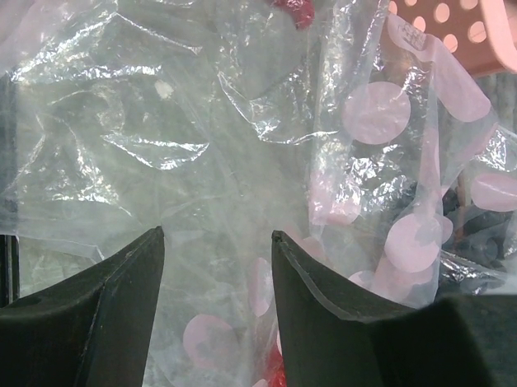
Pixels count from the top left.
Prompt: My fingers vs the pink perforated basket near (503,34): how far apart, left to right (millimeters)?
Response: right 118 mm

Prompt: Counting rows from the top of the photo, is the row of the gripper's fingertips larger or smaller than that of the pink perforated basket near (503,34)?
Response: larger

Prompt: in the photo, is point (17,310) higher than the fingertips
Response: no

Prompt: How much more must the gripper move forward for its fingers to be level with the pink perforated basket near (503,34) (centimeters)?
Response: 6.2 cm

